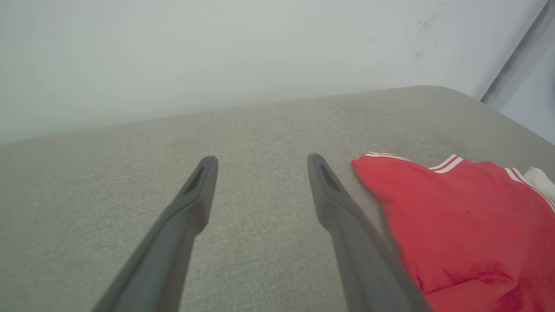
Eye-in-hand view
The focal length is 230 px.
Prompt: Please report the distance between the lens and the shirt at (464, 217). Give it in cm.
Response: 22.5

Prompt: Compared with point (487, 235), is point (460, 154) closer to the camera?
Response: no

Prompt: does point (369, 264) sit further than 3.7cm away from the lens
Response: yes

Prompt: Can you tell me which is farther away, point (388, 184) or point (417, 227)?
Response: point (388, 184)

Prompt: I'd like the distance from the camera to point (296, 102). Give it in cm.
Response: 46.6

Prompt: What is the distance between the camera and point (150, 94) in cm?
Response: 53.1

